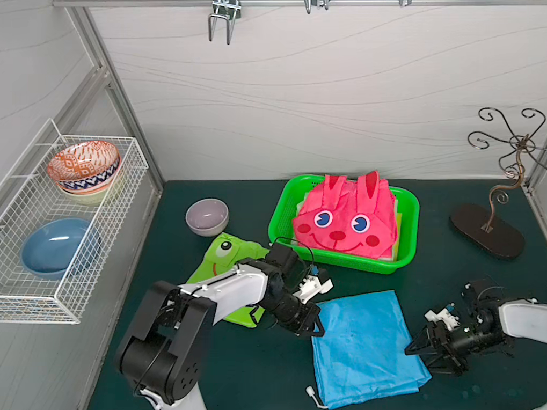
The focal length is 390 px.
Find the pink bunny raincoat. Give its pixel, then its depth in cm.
(357, 217), 103.6 cm
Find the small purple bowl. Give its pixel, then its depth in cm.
(206, 217), 110.8 cm
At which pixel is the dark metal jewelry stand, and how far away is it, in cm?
(475, 227), 110.6 cm
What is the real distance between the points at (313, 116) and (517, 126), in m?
0.526
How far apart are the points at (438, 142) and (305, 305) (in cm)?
65.6
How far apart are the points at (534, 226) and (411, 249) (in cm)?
43.8
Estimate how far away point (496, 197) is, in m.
1.018
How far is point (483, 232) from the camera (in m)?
1.098
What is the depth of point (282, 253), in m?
0.790
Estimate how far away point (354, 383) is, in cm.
82.4
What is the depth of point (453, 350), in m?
0.790
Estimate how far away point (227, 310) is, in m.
0.585
